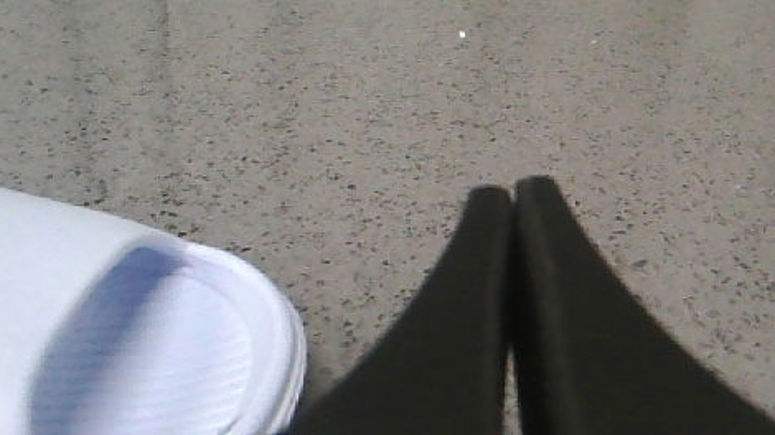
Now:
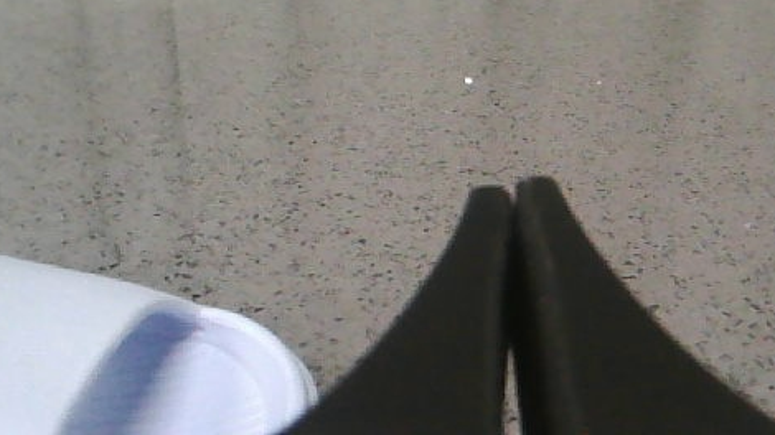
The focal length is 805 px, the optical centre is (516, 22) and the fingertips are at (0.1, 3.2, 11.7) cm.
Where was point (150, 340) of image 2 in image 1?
[136, 274]
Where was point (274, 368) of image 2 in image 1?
[261, 305]
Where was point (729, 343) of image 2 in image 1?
[717, 300]
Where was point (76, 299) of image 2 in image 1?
[60, 231]
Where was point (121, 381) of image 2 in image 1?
[104, 313]
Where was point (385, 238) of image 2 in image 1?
[375, 184]
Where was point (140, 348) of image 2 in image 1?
[125, 282]
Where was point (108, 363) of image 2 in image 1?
[91, 295]
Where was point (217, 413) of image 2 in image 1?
[202, 348]
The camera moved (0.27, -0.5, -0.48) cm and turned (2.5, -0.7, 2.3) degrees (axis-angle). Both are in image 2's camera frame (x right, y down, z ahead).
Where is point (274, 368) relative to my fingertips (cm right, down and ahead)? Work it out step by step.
In image 1: (261, 305)
Lens distortion: small, but there's too little parallax to triangulate reliably
Depth by eye ≈ 20.6 cm
Right of the camera = (x - centre x) * depth / focal length = (274 - 516) * 20.6 / 805 = -6.2 cm
Down from the camera = (y - centre y) * depth / focal length = (368 - 22) * 20.6 / 805 = 8.9 cm
From the fingertips = (right, down, depth) - fingertips = (-6.2, 8.9, 20.6) - (0.1, 3.2, 11.7) = (-6.3, 5.7, 8.9) cm
Between the fingers? no
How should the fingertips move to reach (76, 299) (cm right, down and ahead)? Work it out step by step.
In image 1: (60, 231)
Lens distortion: small, but there's too little parallax to triangulate reliably
Depth by eye ≈ 20.4 cm
Right of the camera ≈ -11.0 cm
Down from the camera ≈ 6.9 cm
From the fingertips = (right, down, depth) - fingertips = (-11.0, 6.9, 20.4) - (0.1, 3.2, 11.7) = (-11.1, 3.7, 8.7) cm
Between the fingers? no
